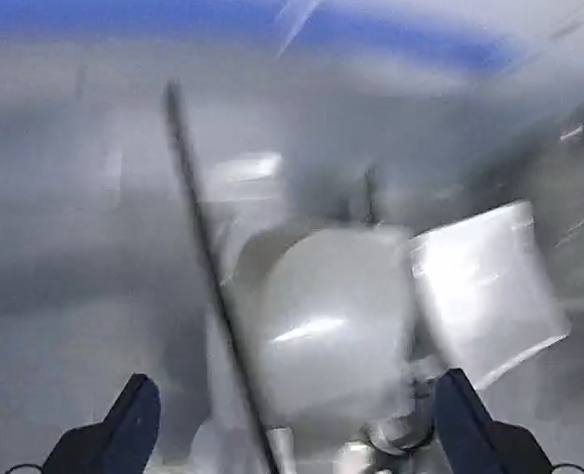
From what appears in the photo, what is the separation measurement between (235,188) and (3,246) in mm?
125

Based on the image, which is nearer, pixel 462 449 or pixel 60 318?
pixel 462 449

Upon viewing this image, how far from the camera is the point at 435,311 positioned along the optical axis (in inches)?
9.15

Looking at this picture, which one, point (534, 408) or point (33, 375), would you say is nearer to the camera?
point (33, 375)

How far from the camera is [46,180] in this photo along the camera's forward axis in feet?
0.730

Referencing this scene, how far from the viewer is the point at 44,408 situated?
0.192 metres

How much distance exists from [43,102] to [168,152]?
7.3 centimetres

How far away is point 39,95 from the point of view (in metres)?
0.230

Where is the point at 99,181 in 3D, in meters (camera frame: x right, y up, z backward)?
(-0.094, 0.028, -0.235)

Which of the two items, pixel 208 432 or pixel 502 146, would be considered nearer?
pixel 208 432

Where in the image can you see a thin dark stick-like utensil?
(248, 387)

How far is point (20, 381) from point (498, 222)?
258 mm

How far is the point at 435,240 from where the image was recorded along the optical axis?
24.3cm

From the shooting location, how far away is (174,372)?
0.224m

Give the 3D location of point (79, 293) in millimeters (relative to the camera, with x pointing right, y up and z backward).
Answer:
(-97, -25, -215)

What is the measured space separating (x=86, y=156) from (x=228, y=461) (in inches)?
6.38

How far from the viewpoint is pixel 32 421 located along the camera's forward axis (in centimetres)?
18.7

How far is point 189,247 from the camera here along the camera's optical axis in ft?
0.806
